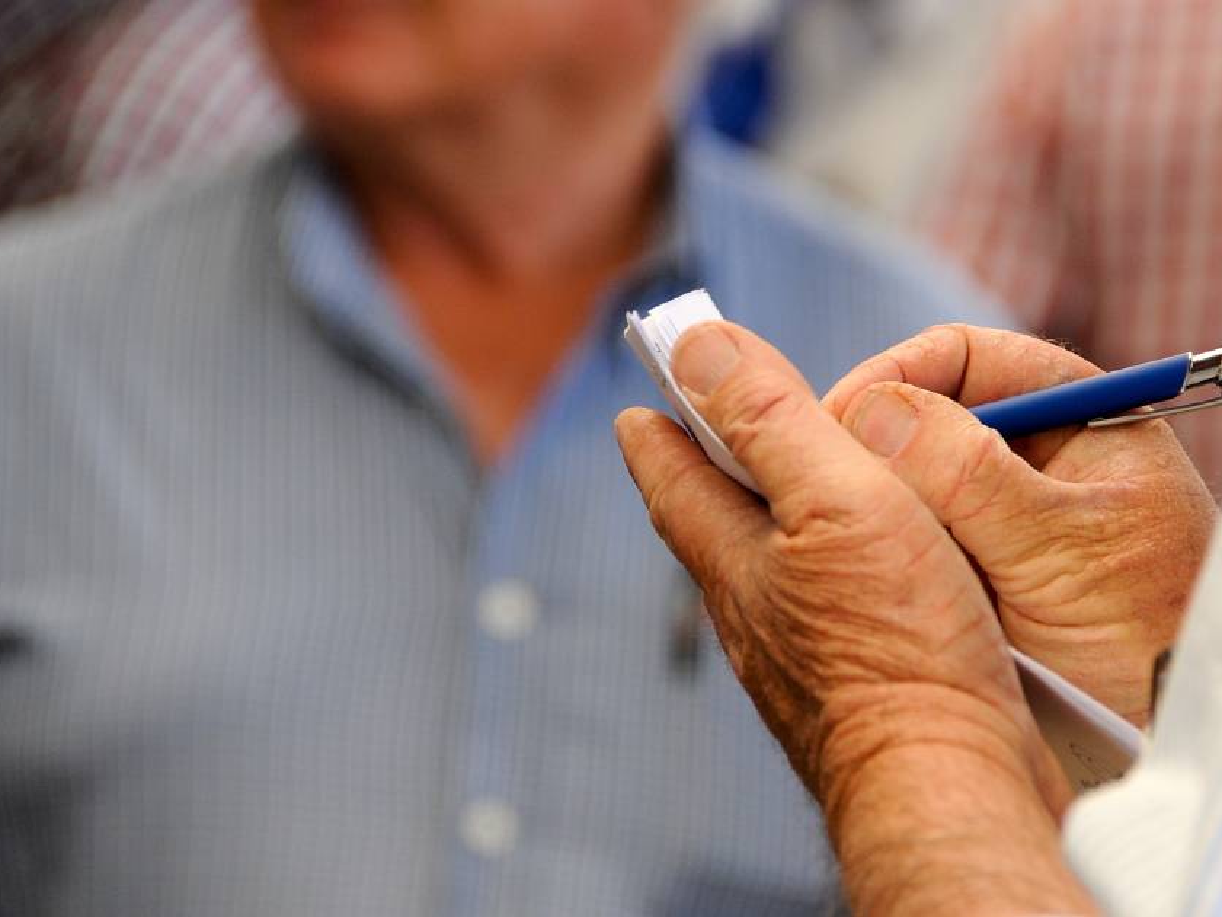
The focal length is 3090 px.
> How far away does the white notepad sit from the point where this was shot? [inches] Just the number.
31
